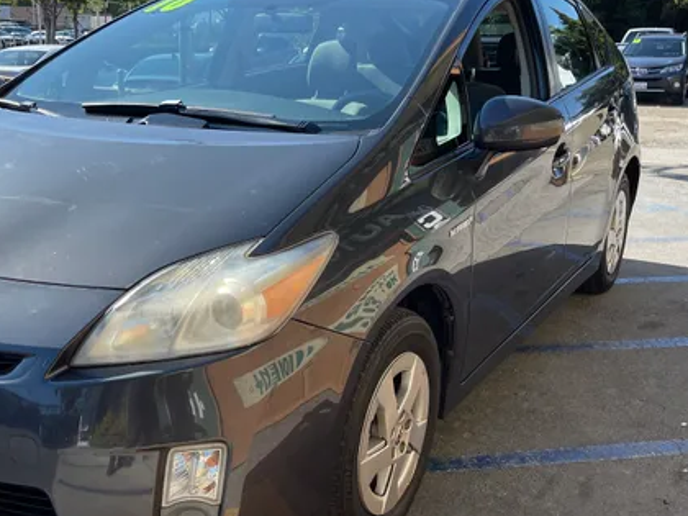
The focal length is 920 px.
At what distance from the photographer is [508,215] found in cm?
327

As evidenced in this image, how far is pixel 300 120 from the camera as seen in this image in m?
2.79

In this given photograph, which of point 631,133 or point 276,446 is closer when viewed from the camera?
point 276,446

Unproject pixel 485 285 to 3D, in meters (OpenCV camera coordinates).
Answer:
(0.47, 0.09, 3.12)

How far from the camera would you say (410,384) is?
2.65 meters

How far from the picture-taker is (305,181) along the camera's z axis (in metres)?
2.36

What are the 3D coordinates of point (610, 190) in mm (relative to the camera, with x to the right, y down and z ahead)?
(1338, -335, 4825)

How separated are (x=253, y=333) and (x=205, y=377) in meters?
0.16

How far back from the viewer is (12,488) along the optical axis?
199 cm

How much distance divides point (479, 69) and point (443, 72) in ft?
1.54

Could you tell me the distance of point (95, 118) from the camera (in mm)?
2963

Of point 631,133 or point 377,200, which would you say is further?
point 631,133

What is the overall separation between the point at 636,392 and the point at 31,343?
284 centimetres

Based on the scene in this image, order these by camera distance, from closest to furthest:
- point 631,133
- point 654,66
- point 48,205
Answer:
point 48,205 → point 631,133 → point 654,66

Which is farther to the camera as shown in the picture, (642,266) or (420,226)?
(642,266)

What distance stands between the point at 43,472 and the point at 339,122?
4.43 ft

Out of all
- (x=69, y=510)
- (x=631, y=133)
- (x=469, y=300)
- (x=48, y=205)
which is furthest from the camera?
(x=631, y=133)

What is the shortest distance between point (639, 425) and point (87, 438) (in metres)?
2.48

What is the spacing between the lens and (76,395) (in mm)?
1900

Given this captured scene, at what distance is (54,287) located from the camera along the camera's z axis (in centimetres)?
205

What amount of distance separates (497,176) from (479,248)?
28 centimetres

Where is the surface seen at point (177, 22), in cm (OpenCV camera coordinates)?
(-65, -92, 358)

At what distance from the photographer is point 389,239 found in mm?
2448
